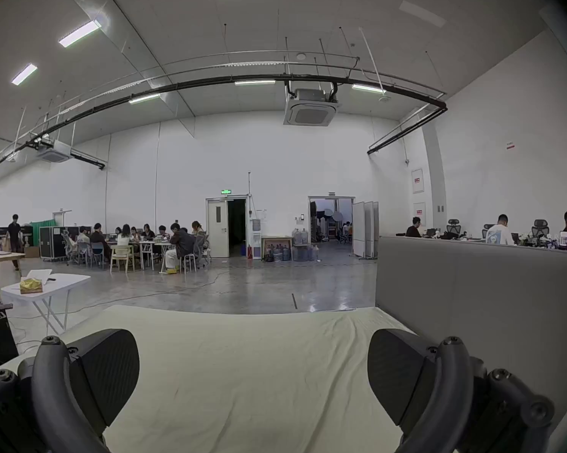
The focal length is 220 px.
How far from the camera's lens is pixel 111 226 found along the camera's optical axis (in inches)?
266.39

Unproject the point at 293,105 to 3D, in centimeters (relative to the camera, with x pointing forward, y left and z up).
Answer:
(368.9, -25.3, 226.7)

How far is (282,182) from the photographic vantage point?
747.0 cm

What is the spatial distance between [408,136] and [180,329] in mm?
9465

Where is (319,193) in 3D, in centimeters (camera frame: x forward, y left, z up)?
(760.0, -128.1, 115.5)

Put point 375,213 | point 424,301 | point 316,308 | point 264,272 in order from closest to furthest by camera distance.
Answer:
point 424,301
point 316,308
point 264,272
point 375,213

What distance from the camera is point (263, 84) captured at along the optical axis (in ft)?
18.570

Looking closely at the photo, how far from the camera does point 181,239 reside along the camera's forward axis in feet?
15.121

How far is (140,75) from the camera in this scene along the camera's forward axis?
12.749ft

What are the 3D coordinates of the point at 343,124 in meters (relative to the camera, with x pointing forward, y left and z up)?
(7.623, -2.414, 3.887)

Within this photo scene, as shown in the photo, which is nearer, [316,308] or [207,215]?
[316,308]

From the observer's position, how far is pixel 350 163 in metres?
7.688

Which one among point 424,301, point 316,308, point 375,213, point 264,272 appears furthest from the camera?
point 375,213

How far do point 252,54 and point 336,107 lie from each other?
2585 millimetres

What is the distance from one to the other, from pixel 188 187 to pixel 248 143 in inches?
104.36

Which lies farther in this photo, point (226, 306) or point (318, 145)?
point (318, 145)

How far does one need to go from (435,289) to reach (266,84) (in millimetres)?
6763

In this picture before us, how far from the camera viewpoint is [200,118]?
23.301 feet

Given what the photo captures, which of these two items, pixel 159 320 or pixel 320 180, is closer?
pixel 159 320

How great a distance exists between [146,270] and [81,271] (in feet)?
6.200

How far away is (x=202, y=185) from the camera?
23.540 ft

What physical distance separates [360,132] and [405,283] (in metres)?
8.033

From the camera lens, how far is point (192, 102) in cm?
609.0
